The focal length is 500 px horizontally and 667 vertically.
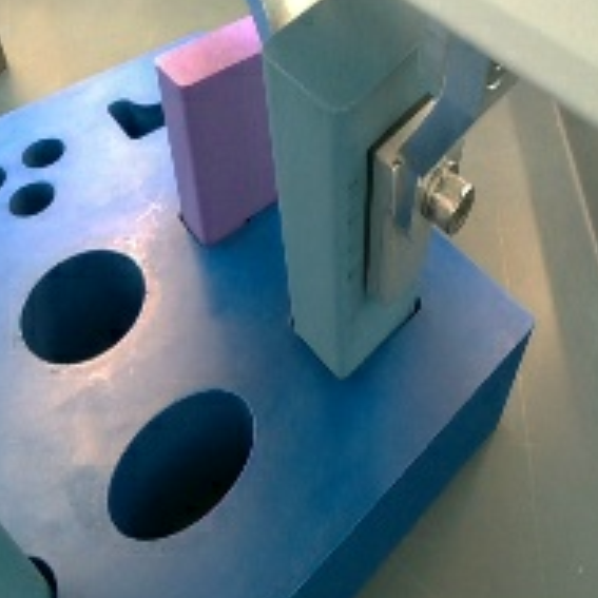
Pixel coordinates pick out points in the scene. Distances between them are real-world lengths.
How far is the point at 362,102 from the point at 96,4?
415 millimetres

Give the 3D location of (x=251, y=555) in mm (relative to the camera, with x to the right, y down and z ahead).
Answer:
(-14, 56, 143)

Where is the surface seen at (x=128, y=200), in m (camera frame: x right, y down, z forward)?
(-0.076, -0.033, 0.227)

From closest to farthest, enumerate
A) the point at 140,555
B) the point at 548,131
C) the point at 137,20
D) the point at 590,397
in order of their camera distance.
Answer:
the point at 140,555, the point at 590,397, the point at 548,131, the point at 137,20

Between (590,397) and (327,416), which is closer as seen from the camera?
(327,416)

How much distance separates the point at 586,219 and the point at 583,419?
112mm

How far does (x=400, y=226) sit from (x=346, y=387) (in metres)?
0.055

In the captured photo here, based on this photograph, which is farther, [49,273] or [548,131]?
[548,131]

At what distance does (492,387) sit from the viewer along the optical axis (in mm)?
186

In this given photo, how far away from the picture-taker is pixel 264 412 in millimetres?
168

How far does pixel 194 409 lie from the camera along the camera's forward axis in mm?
177

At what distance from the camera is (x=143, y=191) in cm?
23.1

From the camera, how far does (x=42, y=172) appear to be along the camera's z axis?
0.779 ft

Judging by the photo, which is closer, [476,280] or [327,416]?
[327,416]

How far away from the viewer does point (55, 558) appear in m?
0.143

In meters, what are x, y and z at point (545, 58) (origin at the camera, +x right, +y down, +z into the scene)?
(0.033, -0.024, 0.065)

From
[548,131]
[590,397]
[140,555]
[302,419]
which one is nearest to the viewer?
[140,555]

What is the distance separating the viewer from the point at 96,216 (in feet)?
0.728

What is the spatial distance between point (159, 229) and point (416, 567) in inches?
5.81

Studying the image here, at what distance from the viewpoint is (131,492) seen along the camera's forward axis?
169 millimetres

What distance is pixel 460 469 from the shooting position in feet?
0.657

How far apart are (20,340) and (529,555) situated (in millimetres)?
201

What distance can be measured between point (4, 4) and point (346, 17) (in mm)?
442
